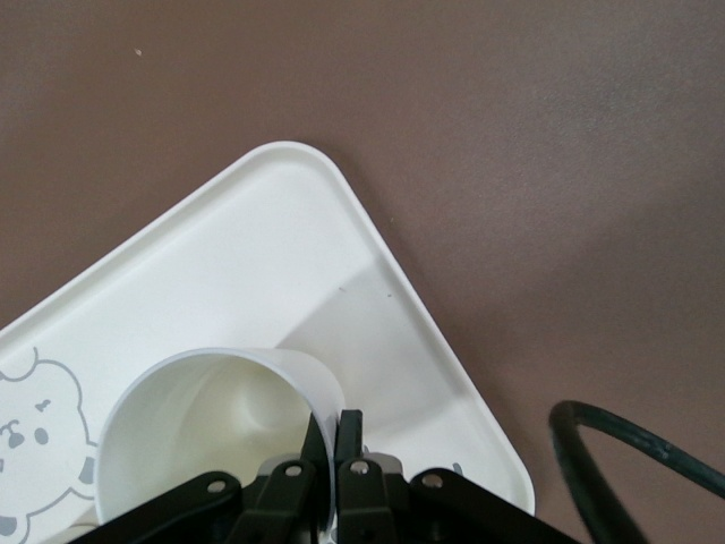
How far does the tray @ x=295, y=227 lie from the point of view of this shot? [m]
0.217 metres
Find the real distance, not the image one, between the cup wall @ x=193, y=436 and the tray @ x=295, y=227. [m]
0.104 metres
Work out how far the cup wall @ x=193, y=436 is from the camera's viewpoint. [m]
0.172 metres
How long would a straight line from the spot at x=347, y=238 to the spot at x=420, y=84 be? [m]
0.083 metres
How far from the spot at x=199, y=168 is the spot at x=625, y=62? [m]
0.211 metres
From this vantage point, how far off is the spot at x=420, y=84? [m]
0.211 metres
